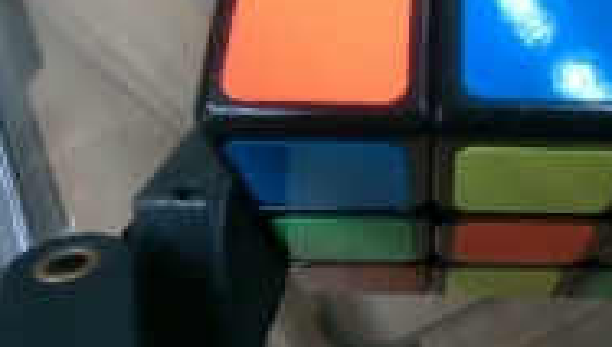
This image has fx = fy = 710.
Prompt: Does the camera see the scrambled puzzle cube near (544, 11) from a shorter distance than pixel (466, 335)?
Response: Yes

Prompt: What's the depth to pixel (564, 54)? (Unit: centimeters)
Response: 5.8

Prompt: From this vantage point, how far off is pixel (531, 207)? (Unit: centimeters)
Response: 7.2

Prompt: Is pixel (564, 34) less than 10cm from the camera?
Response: Yes

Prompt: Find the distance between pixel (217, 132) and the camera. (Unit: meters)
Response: 0.063

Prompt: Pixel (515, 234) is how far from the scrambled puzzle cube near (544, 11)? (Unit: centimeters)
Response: 3.0

